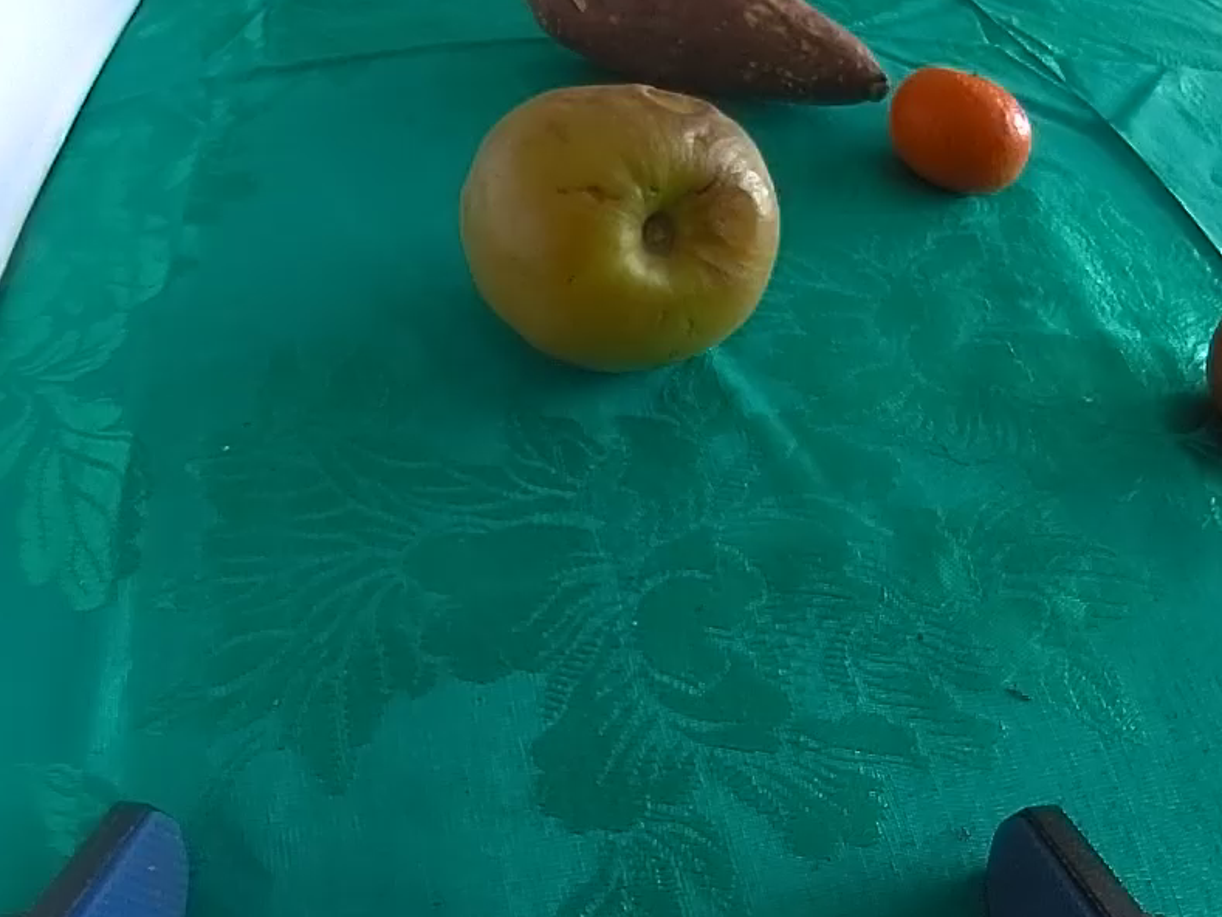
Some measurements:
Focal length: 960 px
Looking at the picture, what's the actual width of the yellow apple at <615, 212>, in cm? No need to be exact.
5 cm

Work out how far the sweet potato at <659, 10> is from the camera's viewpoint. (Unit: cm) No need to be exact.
20 cm

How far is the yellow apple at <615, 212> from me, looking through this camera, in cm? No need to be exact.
13 cm

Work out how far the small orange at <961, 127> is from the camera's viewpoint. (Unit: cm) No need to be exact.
18 cm

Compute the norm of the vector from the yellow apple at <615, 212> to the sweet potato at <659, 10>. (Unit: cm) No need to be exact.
11 cm

